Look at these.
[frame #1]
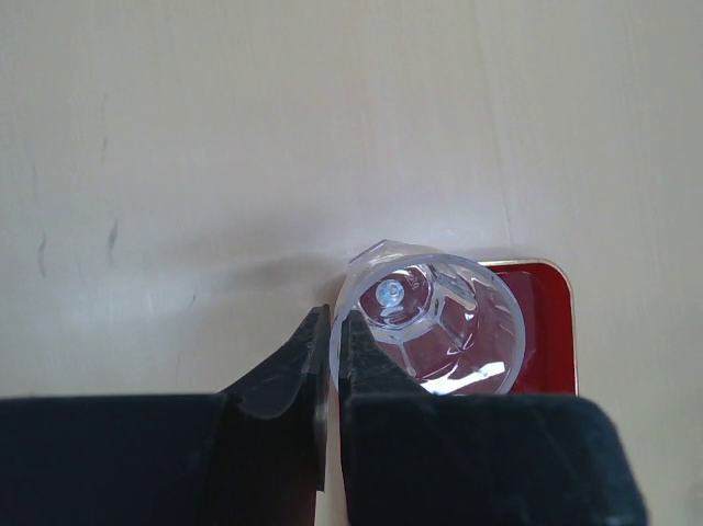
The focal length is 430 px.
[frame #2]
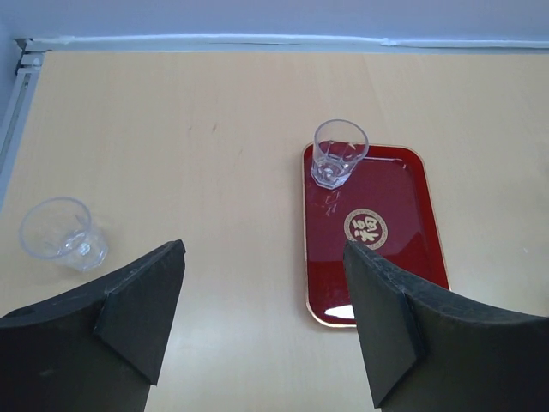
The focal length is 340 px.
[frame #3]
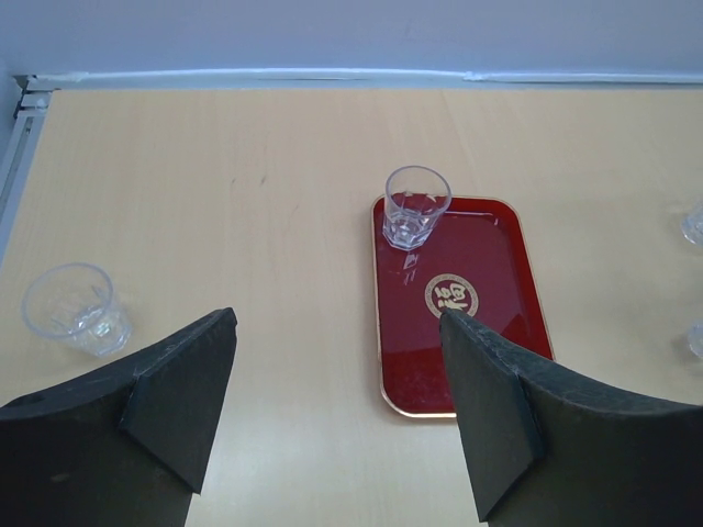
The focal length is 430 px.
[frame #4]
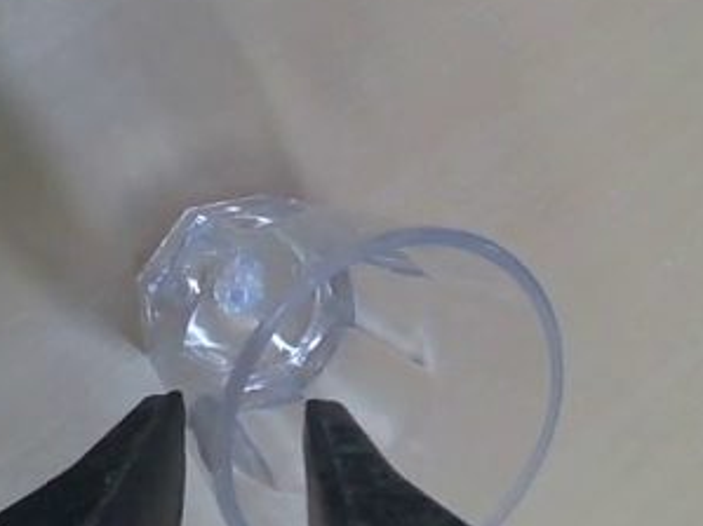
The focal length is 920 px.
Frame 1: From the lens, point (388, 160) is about 10.8 inches away.
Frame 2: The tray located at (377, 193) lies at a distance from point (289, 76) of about 9.3 inches.
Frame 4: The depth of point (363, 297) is 8.2 inches.
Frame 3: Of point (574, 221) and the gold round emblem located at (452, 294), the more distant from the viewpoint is point (574, 221).
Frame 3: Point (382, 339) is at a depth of 15.8 inches.
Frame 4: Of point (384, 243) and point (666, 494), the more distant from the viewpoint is point (666, 494).
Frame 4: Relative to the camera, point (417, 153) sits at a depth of 8.5 inches.
